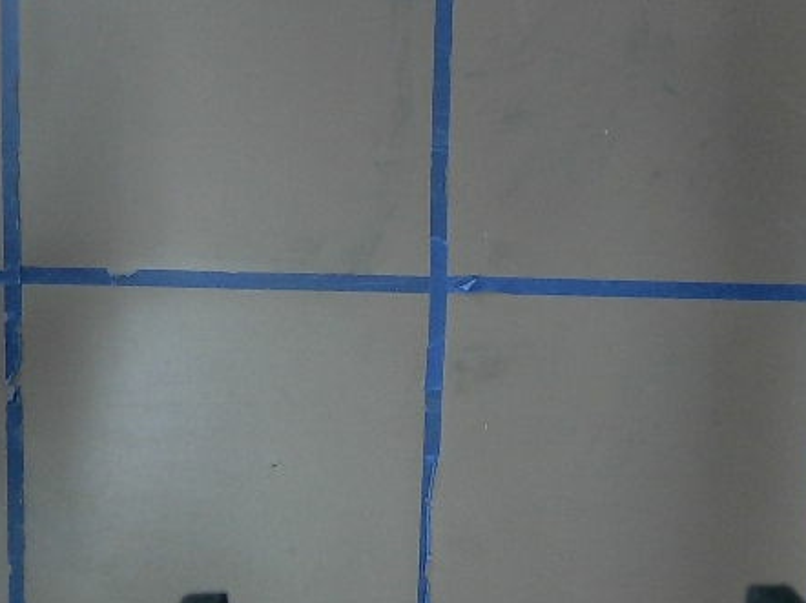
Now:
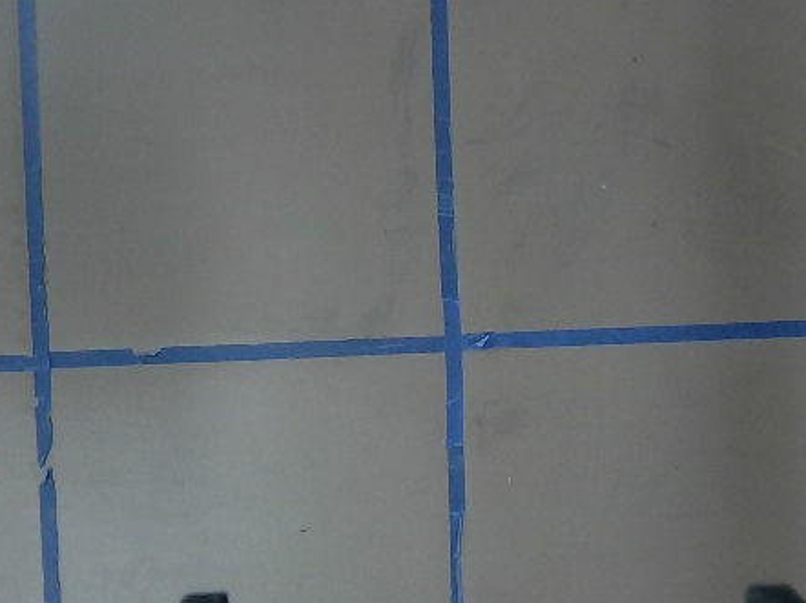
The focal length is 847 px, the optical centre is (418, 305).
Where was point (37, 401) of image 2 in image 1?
[7, 316]
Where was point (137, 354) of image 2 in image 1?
[112, 274]
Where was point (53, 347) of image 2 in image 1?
[26, 261]
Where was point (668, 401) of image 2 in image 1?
[654, 358]
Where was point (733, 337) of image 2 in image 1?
[726, 297]
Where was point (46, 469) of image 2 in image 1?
[14, 386]
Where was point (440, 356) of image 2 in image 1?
[424, 296]
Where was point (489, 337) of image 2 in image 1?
[476, 281]
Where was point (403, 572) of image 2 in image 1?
[373, 513]
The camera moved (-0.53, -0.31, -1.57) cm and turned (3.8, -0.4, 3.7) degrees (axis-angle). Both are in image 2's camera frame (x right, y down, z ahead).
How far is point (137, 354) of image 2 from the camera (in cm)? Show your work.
Match in image 1: (112, 274)
Lens distortion: small
Without the rotation = (112, 274) rotated by (-3.8, 0.4, -3.7) degrees = (119, 350)
Parallax in x = 119 - 137 = -18 px
Pixels from centre = 119 - 418 = -299 px
Depth = (focal length · move right - pixels from centre · move ahead) / parallax = (847 · (-0.53) - (-299) · (-1.57)) / (-18) = (-448.91 - 469.43) / (-18) = -918.34 / (-18) = 51.0 cm
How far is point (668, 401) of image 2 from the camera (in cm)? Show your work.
Match in image 1: (654, 358)
Lens distortion: small
Without the rotation = (654, 358) rotated by (-3.8, 0.4, -3.7) degrees = (667, 399)
Parallax in y = 399 - 401 = -2 px, too small to triangulate
Depth ≈ 50.6 cm
